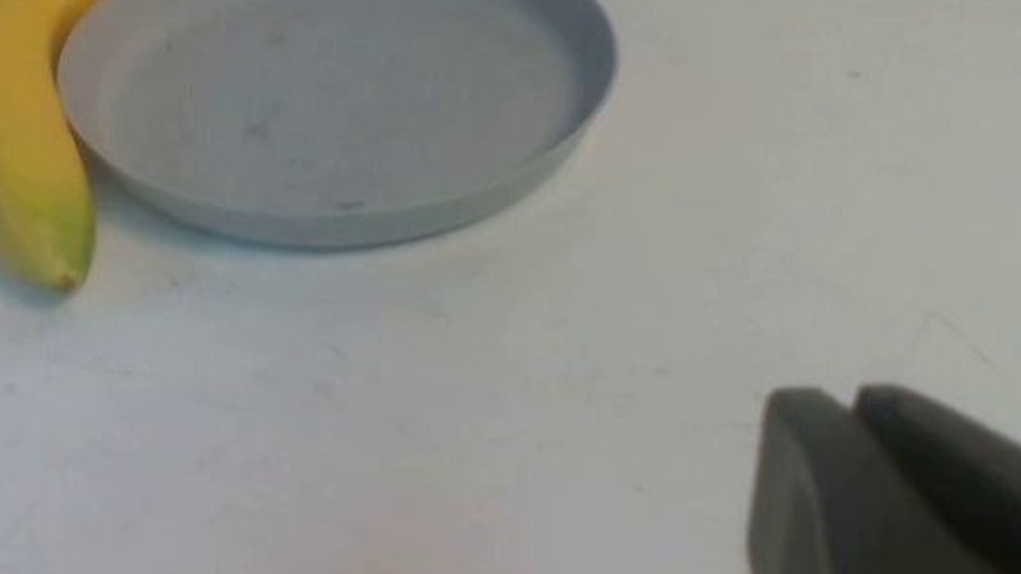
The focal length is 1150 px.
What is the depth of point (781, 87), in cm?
37.8
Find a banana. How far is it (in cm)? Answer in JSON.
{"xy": [14, 151], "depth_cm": 30.8}
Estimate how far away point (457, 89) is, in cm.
36.8
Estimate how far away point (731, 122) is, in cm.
36.3
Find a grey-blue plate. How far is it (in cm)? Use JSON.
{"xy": [318, 83], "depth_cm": 37.2}
